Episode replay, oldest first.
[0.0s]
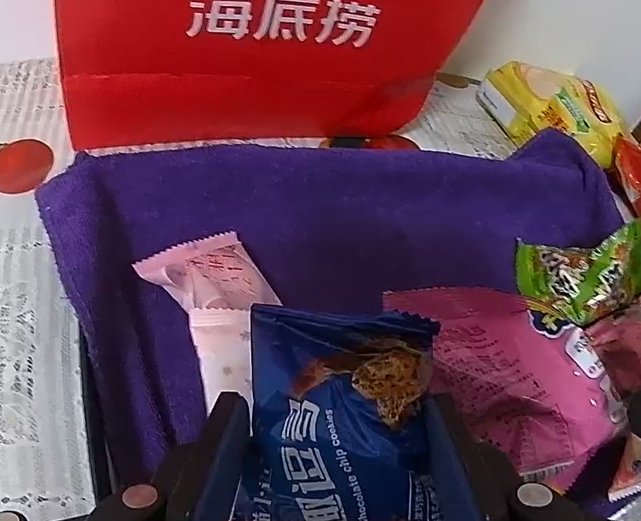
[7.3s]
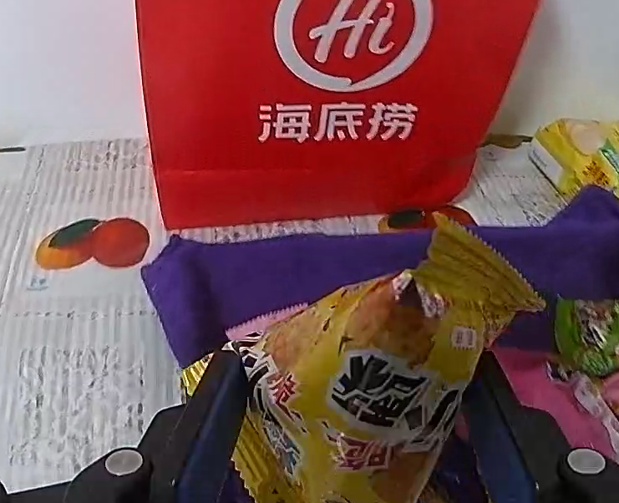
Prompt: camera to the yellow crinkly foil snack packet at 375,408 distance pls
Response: 9.0 centimetres

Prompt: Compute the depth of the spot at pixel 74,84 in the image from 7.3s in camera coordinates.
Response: 36.4 centimetres

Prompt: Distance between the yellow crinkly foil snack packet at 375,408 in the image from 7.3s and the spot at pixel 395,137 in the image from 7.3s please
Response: 24.8 centimetres

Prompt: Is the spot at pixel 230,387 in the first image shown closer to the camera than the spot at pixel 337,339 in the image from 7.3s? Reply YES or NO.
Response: NO

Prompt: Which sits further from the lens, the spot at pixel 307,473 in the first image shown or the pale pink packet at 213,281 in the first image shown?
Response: the pale pink packet at 213,281 in the first image shown

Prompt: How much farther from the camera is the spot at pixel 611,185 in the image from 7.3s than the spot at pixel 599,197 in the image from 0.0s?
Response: 7.0 centimetres

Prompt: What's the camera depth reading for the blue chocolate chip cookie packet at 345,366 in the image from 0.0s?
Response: 11.0 centimetres

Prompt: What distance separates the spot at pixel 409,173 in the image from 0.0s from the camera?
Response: 25.8 centimetres

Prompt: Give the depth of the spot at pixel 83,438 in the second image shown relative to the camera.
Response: 23.9 centimetres

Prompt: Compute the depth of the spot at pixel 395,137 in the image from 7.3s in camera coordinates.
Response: 31.3 centimetres

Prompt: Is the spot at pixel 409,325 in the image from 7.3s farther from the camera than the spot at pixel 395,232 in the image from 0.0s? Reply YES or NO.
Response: NO

